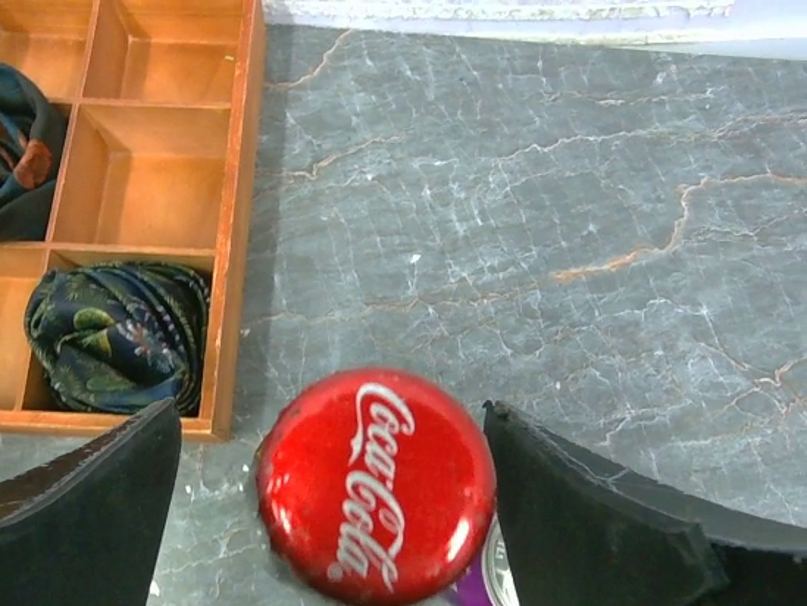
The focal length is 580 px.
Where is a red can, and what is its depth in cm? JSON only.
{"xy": [377, 481], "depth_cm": 6.2}
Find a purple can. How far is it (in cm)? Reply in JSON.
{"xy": [485, 592], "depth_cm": 18.2}
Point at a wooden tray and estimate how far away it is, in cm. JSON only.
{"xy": [155, 80], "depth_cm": 35.6}
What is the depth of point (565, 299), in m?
0.329
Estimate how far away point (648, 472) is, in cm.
30.5
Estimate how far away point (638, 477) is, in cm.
9.6
